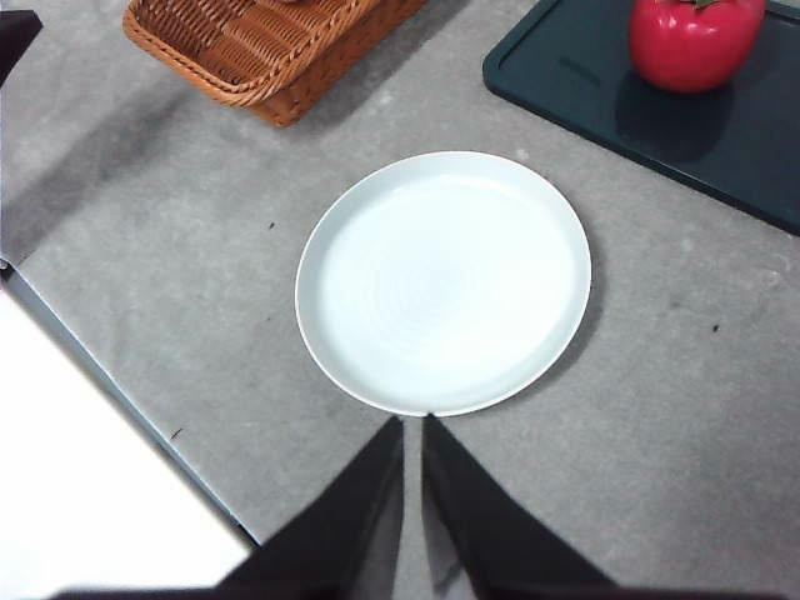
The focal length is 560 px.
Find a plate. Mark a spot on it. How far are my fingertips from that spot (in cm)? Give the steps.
Where the fingertips would meet: pixel (414, 433), depth ~ 12.3 cm
Plate: pixel (443, 286), depth ~ 36.3 cm
Ahead = object depth - fingertip depth = 36.3 - 12.3 = 24.0 cm
Right of the fingertips ~ 2.0 cm
Down from the fingertips ~ -3.7 cm
Total distance = sqrt(ahead**2 + right**2 + down**2) = sqrt(24.0**2 + 2.0**2 + (-3.7)**2) = 24.4 cm
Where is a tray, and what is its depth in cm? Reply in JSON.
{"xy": [726, 140], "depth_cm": 36.5}
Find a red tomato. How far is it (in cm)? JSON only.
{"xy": [690, 44], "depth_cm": 34.2}
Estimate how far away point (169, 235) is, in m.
0.44
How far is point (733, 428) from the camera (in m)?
0.30
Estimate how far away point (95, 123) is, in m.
0.52
